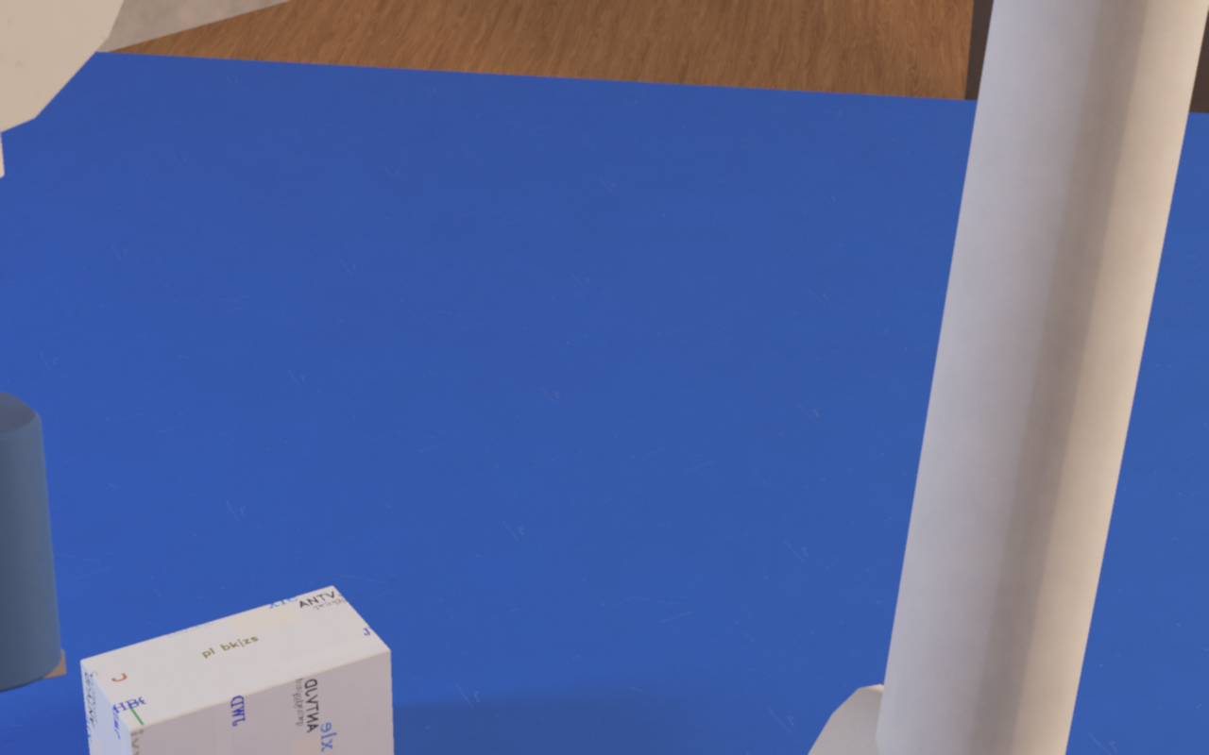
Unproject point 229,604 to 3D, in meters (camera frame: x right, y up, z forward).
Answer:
(-0.209, -0.126, 1.405)

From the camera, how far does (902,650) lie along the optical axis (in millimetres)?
1018

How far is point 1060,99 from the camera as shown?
0.914 m

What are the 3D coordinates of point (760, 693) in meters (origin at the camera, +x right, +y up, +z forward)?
(0.083, -0.168, 1.338)

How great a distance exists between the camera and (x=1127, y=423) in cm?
97.7

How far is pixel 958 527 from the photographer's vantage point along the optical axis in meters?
0.980

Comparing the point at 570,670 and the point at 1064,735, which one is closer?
the point at 1064,735

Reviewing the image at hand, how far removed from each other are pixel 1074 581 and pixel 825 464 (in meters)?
0.566

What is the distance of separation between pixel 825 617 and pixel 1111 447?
0.449 meters

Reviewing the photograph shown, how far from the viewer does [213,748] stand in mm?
1202

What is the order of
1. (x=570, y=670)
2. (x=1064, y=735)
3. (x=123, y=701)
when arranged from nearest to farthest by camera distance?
(x=1064, y=735) → (x=123, y=701) → (x=570, y=670)

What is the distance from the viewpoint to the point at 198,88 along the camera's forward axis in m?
2.071

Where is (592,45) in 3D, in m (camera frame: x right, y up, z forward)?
(-0.019, 0.542, 4.118)

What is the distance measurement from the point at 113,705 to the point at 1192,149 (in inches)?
43.73

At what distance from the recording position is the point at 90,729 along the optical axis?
123.7 centimetres

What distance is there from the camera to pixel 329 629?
1247 millimetres

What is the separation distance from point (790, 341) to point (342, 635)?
21.19 inches

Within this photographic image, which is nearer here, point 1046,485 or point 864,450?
point 1046,485

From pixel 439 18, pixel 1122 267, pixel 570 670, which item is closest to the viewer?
pixel 1122 267

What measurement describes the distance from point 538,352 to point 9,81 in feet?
3.968

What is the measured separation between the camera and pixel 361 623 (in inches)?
49.29

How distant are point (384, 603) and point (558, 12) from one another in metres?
2.938
